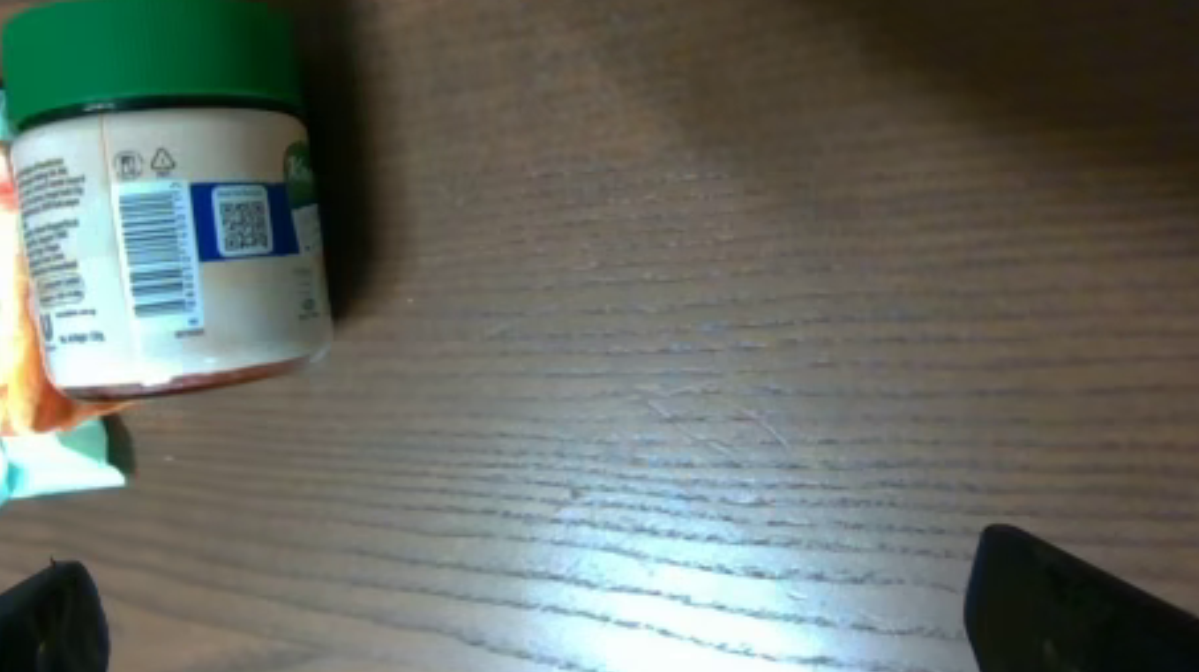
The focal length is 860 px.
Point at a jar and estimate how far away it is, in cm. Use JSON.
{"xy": [160, 152], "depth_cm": 18.0}
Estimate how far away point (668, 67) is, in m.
0.195
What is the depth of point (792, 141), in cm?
18.7
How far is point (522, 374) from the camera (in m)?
0.217
